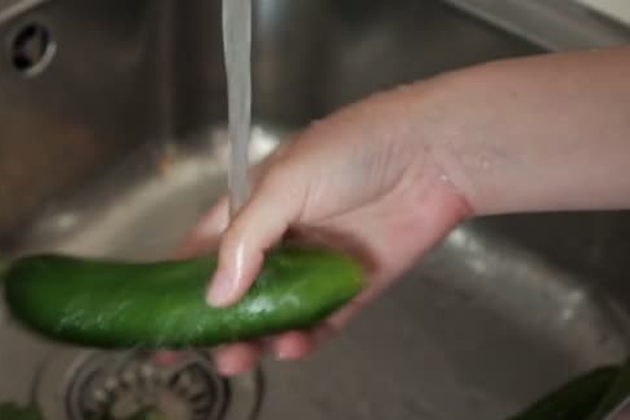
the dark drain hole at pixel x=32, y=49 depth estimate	95.8 centimeters.
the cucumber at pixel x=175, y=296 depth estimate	77.8 centimeters.
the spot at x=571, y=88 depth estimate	82.8 centimeters.
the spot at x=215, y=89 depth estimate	108.4 centimeters.
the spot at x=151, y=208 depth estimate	108.5 centimeters.
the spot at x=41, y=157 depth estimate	101.7 centimeters.
